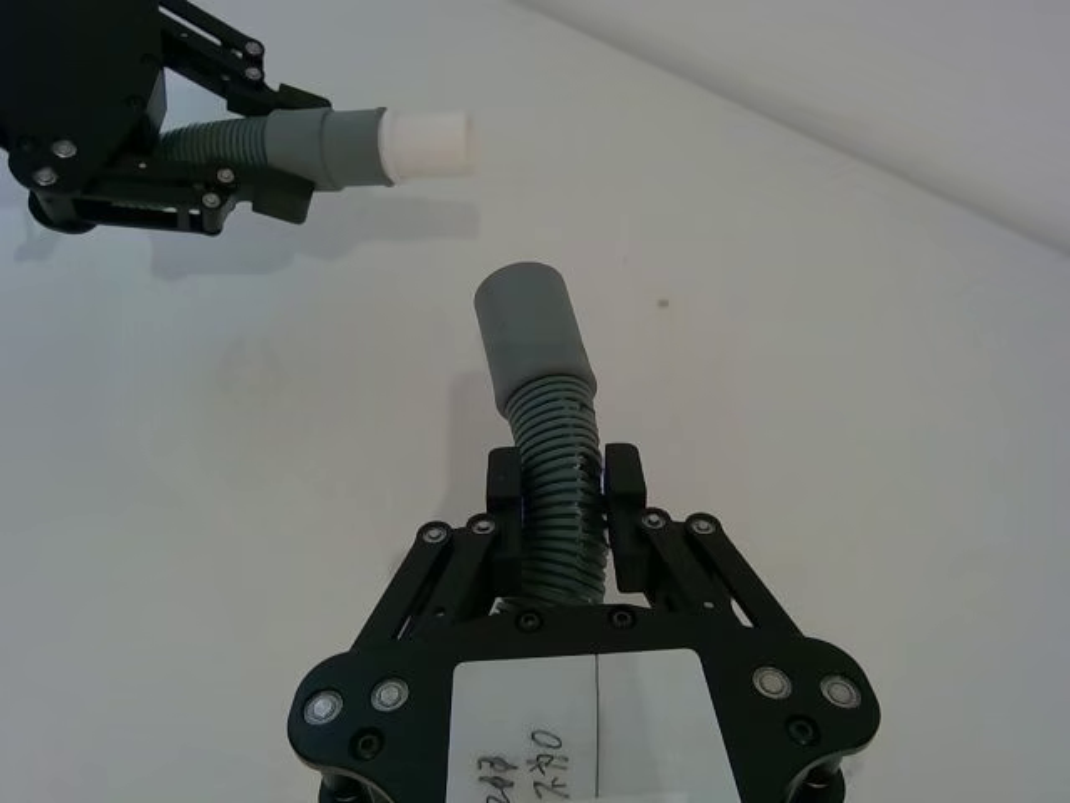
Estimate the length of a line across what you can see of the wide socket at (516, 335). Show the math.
Real size ≈ 2.8 cm
Edge pixels: (483, 345), (575, 320)
Size in the image = √((575 − 483)² + (345 − 320)²) = 95 px
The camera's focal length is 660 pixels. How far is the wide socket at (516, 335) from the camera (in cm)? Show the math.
Distance = focal length × real size ÷ size in the image = 660 × 2.8 ÷ 95 = 19.5 cm
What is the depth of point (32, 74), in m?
0.186
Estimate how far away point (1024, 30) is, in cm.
27.5
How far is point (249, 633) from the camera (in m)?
0.224
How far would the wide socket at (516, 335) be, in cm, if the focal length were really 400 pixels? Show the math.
Distance = focal length × real size ÷ size in the image = 400 × 2.8 ÷ 95 = 11.8 cm
